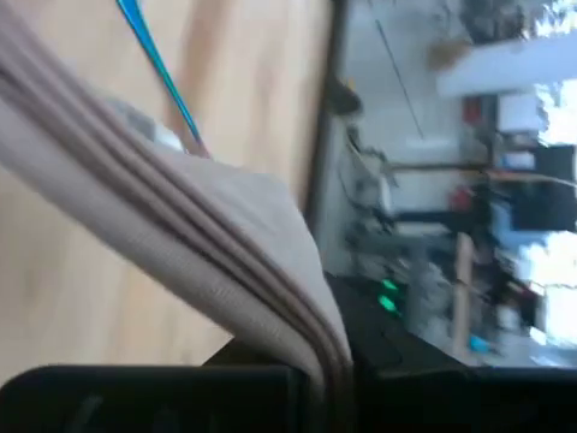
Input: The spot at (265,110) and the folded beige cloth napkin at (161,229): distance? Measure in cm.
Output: around 34.2 centimetres
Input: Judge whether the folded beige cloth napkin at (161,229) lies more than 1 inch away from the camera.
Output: yes
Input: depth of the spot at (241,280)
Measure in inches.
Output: around 2.8 inches
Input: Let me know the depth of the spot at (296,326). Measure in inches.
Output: around 2.8 inches
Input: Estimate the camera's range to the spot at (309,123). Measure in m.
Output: around 0.480 metres
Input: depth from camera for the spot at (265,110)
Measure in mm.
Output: around 391 millimetres
